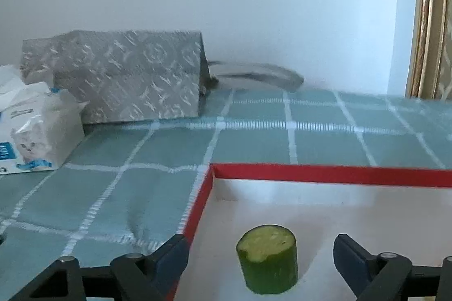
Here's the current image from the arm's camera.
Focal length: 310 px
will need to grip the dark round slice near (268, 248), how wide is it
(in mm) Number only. 32
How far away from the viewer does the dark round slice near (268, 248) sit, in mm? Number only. 161
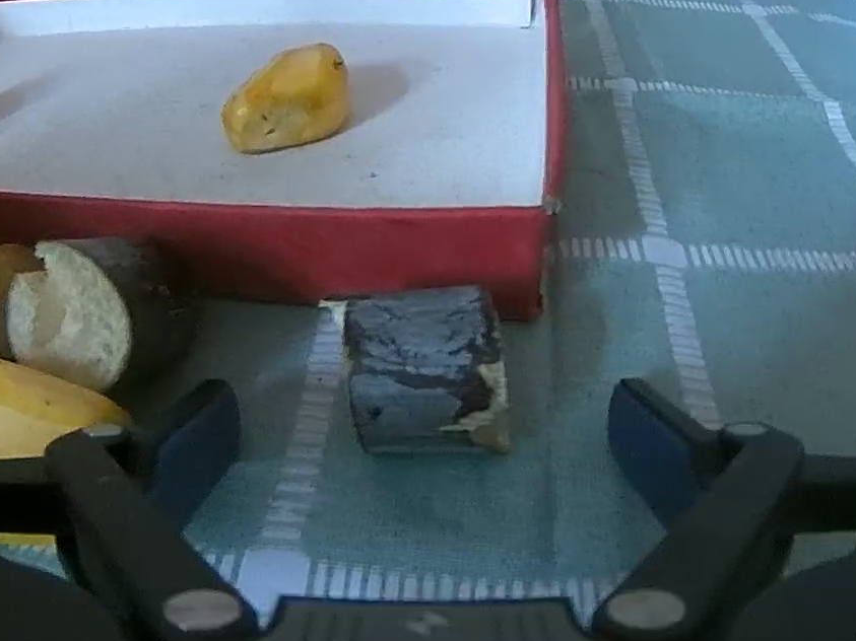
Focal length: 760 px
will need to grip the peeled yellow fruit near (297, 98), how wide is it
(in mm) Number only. 43
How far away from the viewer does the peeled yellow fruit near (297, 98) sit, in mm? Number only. 244
